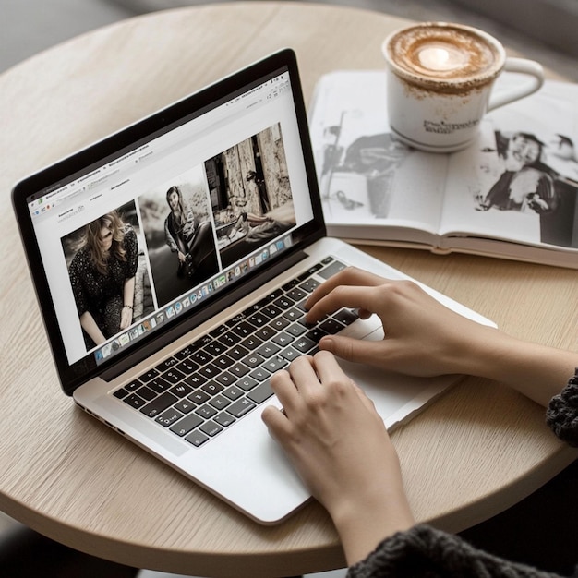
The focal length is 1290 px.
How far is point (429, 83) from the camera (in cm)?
118.0
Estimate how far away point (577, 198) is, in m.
1.17
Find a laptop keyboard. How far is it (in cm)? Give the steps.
Location: (234, 362)
Edge pixels: (152, 419), (344, 266)
Span in pixels = √((344 - 152)² + (419 - 266)²) = 246 px
Actual span ≈ 19.4 cm
Depth = focal length · actual span / span in pixels = 1290 · 19.4 / 246 = 101.7 cm
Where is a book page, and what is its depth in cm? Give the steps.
Location: (370, 159)
Edge pixels: (322, 78), (409, 227)
Span in pixels = √((409 - 322)² + (227 - 78)²) = 173 px
Actual span ≈ 16.4 cm
Depth = focal length · actual span / span in pixels = 1290 · 16.4 / 173 = 122.3 cm
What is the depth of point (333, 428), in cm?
94.5
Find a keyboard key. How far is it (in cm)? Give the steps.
Location: (159, 404)
Edge pixels: (143, 413), (174, 395)
Span in pixels = √((174 - 143)² + (413 - 395)²) = 36 px
Actual span ≈ 2.7 cm
Depth = focal length · actual span / span in pixels = 1290 · 2.7 / 36 = 96.8 cm
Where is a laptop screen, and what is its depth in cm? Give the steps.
Location: (169, 217)
Edge pixels: (44, 319), (302, 103)
Span in pixels = √((302 - 44)² + (319 - 103)²) = 336 px
Actual span ≈ 26.5 cm
Depth = focal length · actual span / span in pixels = 1290 · 26.5 / 336 = 101.7 cm
